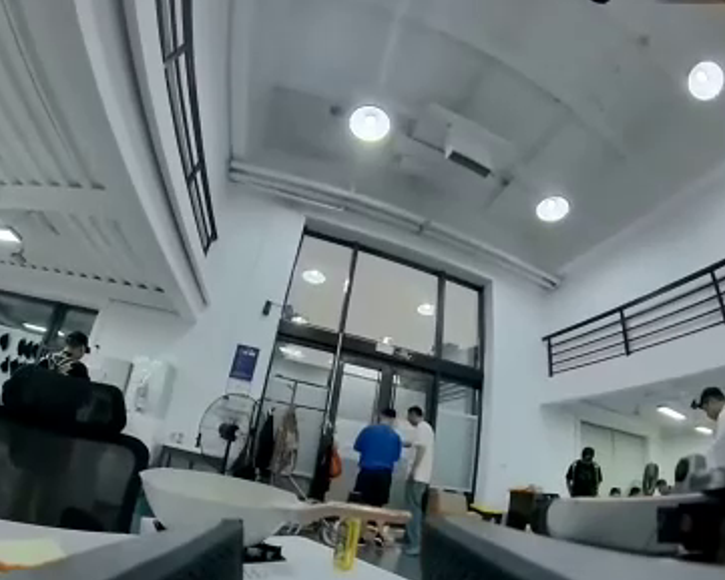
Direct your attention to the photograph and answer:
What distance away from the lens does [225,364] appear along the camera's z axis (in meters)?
3.383

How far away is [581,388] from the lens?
4135 mm

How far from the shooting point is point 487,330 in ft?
16.891

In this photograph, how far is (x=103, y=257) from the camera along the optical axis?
2.825 metres

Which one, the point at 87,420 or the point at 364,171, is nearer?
the point at 87,420

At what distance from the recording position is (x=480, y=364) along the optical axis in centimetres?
493.6

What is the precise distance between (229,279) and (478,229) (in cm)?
427.8

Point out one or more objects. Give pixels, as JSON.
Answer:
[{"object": "pan", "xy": [215, 498]}]

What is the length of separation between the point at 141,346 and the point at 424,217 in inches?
176.09

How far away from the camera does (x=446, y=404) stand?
14.478 ft

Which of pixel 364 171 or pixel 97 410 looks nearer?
pixel 97 410

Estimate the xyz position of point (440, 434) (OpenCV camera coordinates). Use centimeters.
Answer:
(122.4, 211.5, 413.7)

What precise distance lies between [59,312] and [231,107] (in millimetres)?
3652

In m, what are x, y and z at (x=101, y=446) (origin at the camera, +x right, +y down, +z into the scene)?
(-0.711, 0.380, 0.572)

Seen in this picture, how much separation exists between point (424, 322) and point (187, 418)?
3814 millimetres

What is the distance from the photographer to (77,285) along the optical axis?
3.185 m

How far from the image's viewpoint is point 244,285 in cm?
396.9

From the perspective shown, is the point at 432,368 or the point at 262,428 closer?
the point at 262,428
